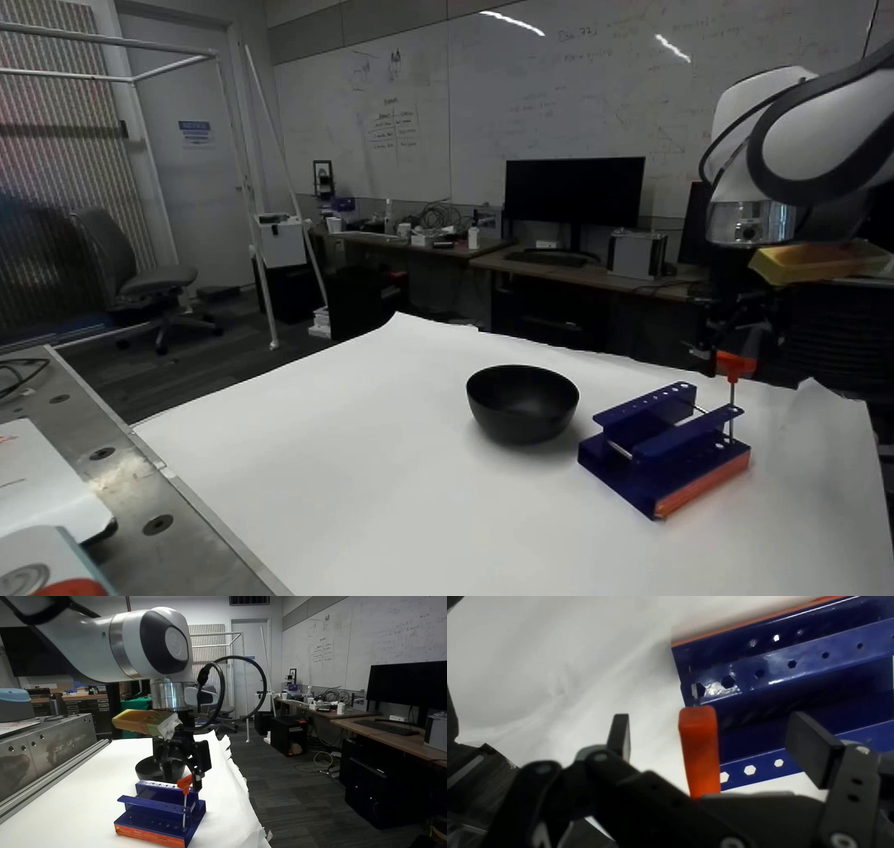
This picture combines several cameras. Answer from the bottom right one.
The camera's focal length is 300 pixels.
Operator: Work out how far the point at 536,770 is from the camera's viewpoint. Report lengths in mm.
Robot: Around 101mm.
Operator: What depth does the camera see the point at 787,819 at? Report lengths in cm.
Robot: Depth: 8.6cm.
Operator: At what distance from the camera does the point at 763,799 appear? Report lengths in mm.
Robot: 94mm.
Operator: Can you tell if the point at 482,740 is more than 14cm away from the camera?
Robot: yes
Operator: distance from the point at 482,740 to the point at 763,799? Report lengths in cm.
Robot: Estimated: 25.3cm.
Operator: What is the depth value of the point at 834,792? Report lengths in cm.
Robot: It's about 8.7cm away.
